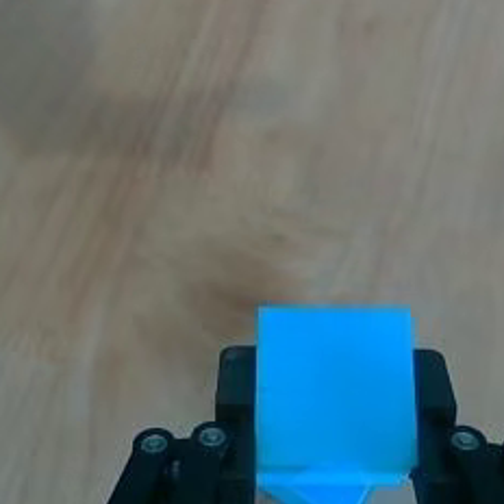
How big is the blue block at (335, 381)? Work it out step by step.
Actual size ≈ 3.1 cm
Edges: (335, 307), (335, 485)
Apparent size = 485 - 307 = 178 px
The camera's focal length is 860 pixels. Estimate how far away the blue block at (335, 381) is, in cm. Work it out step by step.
Depth = focal length · actual size / apparent size = 860 · 3.1 / 178 = 15.0 cm
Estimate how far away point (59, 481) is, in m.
0.213
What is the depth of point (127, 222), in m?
0.250
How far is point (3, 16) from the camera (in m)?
0.290
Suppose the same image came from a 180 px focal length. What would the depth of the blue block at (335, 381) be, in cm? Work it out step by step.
Depth = focal length · actual size / apparent size = 180 · 3.1 / 178 = 3.1 cm
